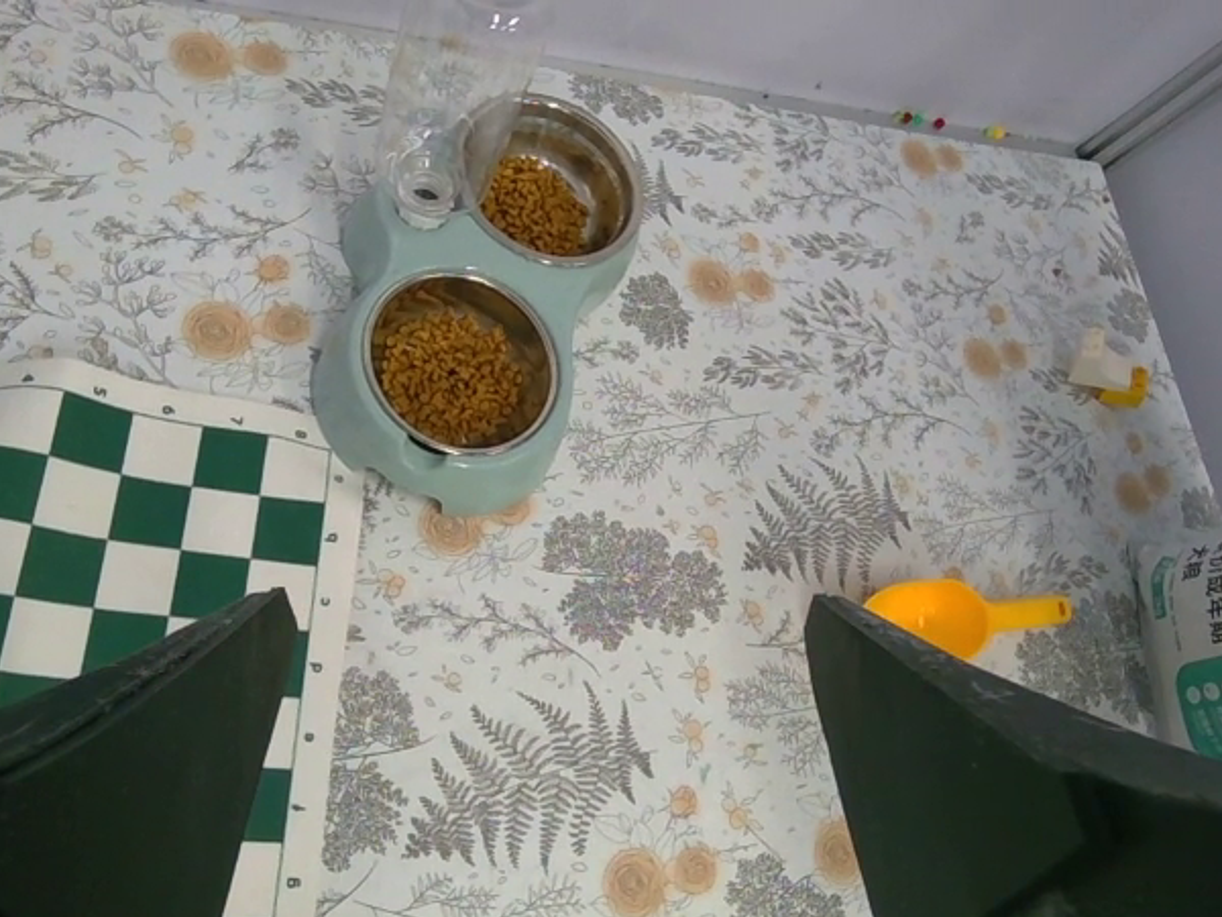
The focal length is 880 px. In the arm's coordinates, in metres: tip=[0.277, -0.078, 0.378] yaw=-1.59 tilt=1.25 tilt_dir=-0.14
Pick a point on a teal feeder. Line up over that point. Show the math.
Teal feeder: at (361, 400)
Spot straight below the gripper: (319, 754)
Error right in the picture ≈ 0.000 m
Error up in the picture ≈ 0.188 m
Picture right, in the arm's axes = (cos(yaw), sin(yaw)) = (cos(-1.59), sin(-1.59)) = (-0.019, -1.000)
Picture up, in the arm's axes = (-sin(yaw), cos(yaw)) = (1.000, -0.019)
Move = error right · picture right + error up · picture up = 0.000 · (-0.019, -1.000) + 0.188 · (1.000, -0.019) = (0.188, -0.004) m
New position = tip + move = (0.277, -0.078) + (0.188, -0.004) = (0.465, -0.082) m
Length of the move = √(0.188² + (-0.004)²) = 0.188 m
Lined up before the move (within 0.02 m)? 0.188 ≥ 0.02, so no
